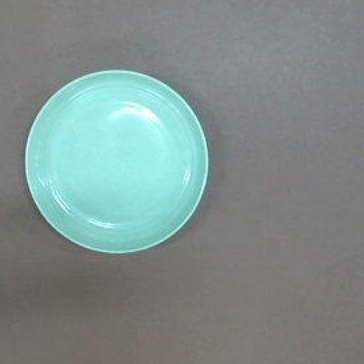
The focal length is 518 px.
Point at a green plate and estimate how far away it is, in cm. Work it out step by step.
Location: (118, 161)
Edge pixels: (24, 161), (208, 161)
Size in the image = 208 − 24 = 184 px
Physical size ≈ 20.0 cm
Depth = focal length × physical size / size in the image = 518 × 20.0 / 184 = 56.3 cm
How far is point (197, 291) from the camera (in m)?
0.608
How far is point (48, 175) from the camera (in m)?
0.578
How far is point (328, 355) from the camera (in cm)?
61.7
